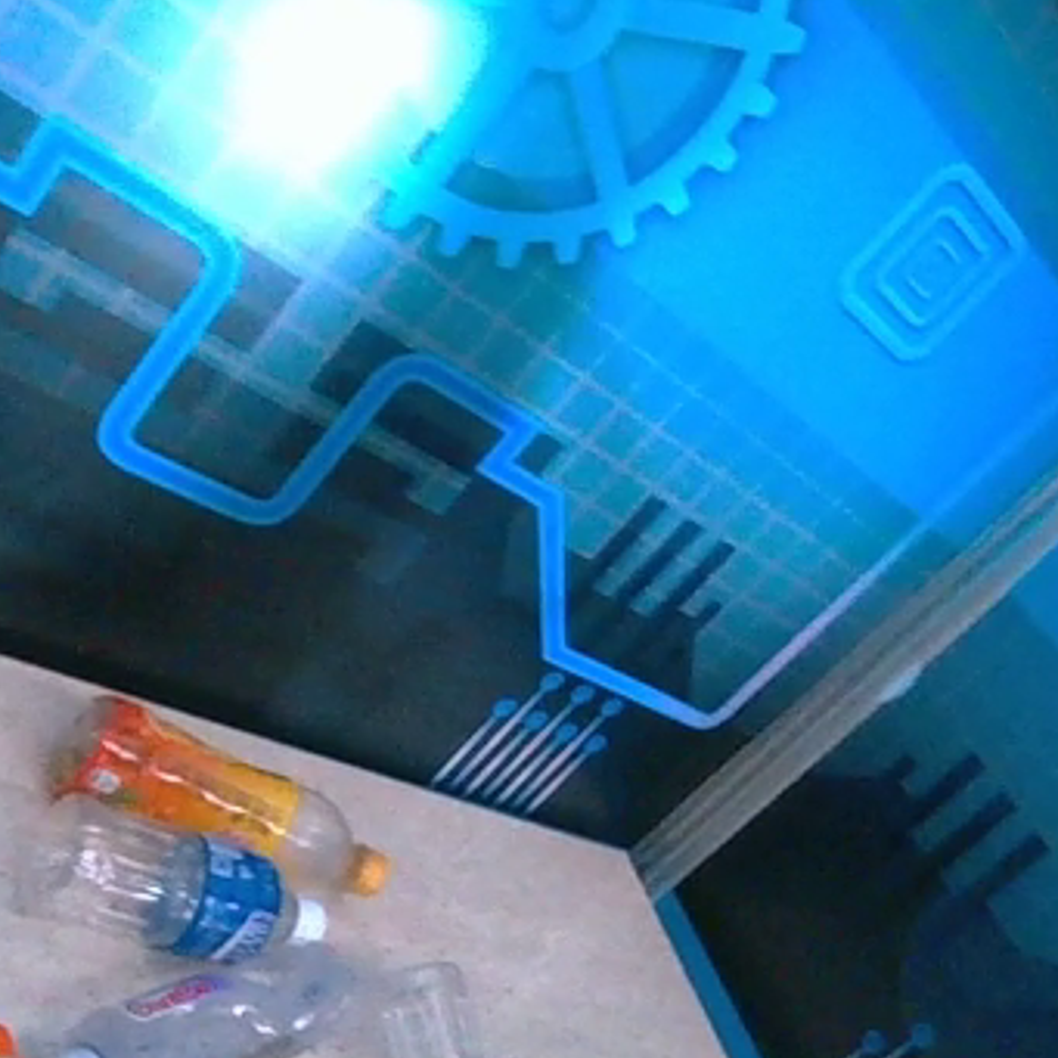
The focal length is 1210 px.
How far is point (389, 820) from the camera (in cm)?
88.8
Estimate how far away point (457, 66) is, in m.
0.606
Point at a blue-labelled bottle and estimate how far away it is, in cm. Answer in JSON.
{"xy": [215, 898], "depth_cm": 61.9}
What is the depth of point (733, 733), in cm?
108.8
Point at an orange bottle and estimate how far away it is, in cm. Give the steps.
Pixel: (200, 789)
Edges: (71, 738), (385, 865)
Apparent size = sqrt((385 - 71)**2 + (865 - 738)**2) = 339 px
True size ~ 20.5 cm
Depth = focal length * true size / apparent size = 1210 * 20.5 / 339 = 73.2 cm
